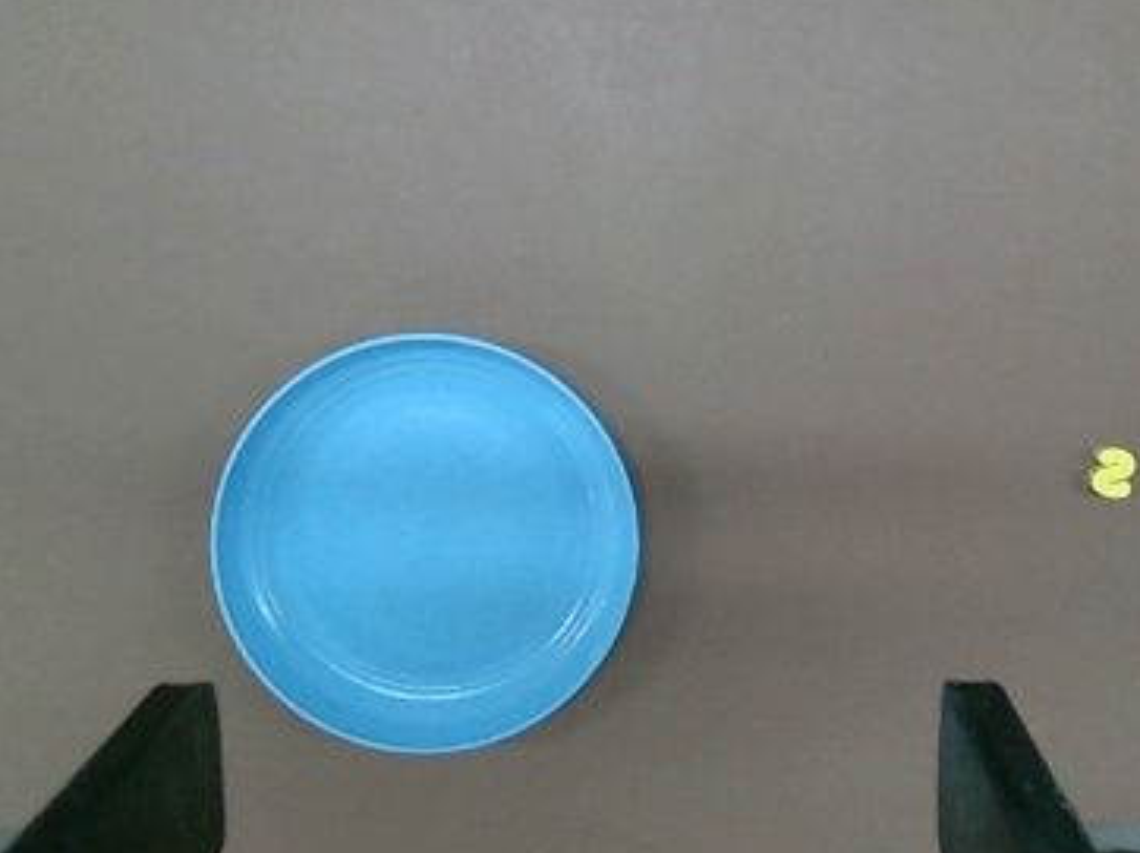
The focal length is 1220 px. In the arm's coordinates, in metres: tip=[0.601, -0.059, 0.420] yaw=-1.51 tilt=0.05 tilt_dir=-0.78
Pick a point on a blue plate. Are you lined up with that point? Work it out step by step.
Blue plate: at (423, 524)
Going straight down, the gripper lands at: (609, 327)
Offset right in the image ≈ -0.092 m
Offset up in the image ≈ -0.093 m
Image right, in the arm's axes = (cos(yaw), sin(yaw)) = (cos(-1.51), sin(-1.51)) = (0.061, -0.998)
Image up, in the arm's axes = (-sin(yaw), cos(yaw)) = (0.998, 0.061)
Move = offset right * image right + offset up * image up = -0.092 * (0.061, -0.998) + (-0.093) * (0.998, 0.061) = (-0.098, 0.086) m
Target = tip + move = (0.601, -0.059) + (-0.098, 0.086) = (0.503, 0.027) m
Distance to move = sqrt((-0.098)^2 + 0.086^2) = 0.130 m
Lined up (within 0.02 m)? 0.130 >= 0.02, so no
